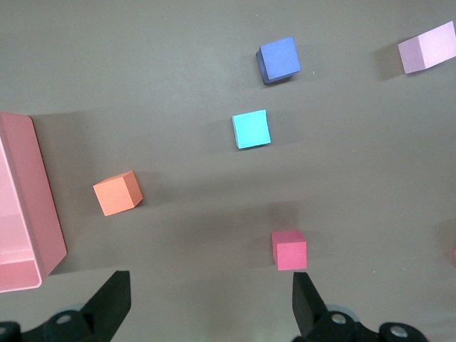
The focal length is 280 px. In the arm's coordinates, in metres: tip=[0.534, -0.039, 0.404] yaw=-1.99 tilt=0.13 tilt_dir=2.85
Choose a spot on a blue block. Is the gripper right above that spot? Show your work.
Blue block: pixel (278, 60)
Spot straight below the gripper: (221, 160)
Gap right in the image ~ 0.102 m
Gap up in the image ~ 0.183 m
Image right, in the arm's axes = (cos(yaw), sin(yaw)) = (cos(-1.99), sin(-1.99)) = (-0.407, -0.913)
Image up, in the arm's axes = (-sin(yaw), cos(yaw)) = (0.913, -0.407)
Move = gap right * image right + gap up * image up = 0.102 * (-0.407, -0.913) + 0.183 * (0.913, -0.407) = (0.126, -0.168) m
New position = tip + move = (0.534, -0.039) + (0.126, -0.168) = (0.660, -0.207) m
Length of the move = sqrt(0.126**2 + (-0.168)**2) = 0.210 m
Lined up (within 0.02 m)? 0.210 >= 0.02, so no
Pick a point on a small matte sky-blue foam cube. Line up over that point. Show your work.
Small matte sky-blue foam cube: pixel (251, 125)
Spot straight below the gripper: (221, 160)
Gap right in the image ~ 0.056 m
Gap up in the image ~ 0.074 m
Image right, in the arm's axes = (cos(yaw), sin(yaw)) = (cos(-1.99), sin(-1.99)) = (-0.407, -0.913)
Image up, in the arm's axes = (-sin(yaw), cos(yaw)) = (0.913, -0.407)
Move = gap right * image right + gap up * image up = 0.056 * (-0.407, -0.913) + 0.074 * (0.913, -0.407) = (0.045, -0.081) m
New position = tip + move = (0.534, -0.039) + (0.045, -0.081) = (0.579, -0.120) m
Length of the move = sqrt(0.045**2 + (-0.081)**2) = 0.093 m
Lined up before the move (within 0.02 m)? 0.093 >= 0.02, so no
